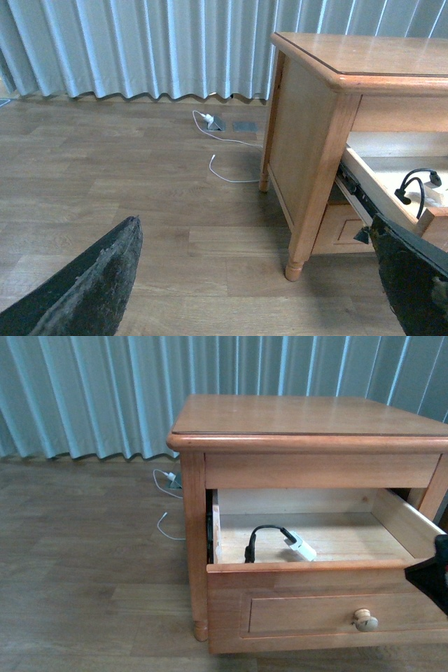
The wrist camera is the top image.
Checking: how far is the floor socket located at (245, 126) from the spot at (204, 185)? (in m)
~0.53 m
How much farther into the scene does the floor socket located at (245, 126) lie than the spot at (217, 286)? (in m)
~0.75 m
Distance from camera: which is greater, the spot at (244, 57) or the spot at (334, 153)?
the spot at (244, 57)
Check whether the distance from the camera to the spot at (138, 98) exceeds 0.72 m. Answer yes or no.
yes
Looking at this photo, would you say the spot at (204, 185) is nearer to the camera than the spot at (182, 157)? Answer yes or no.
yes
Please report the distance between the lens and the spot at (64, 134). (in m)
~1.28 m
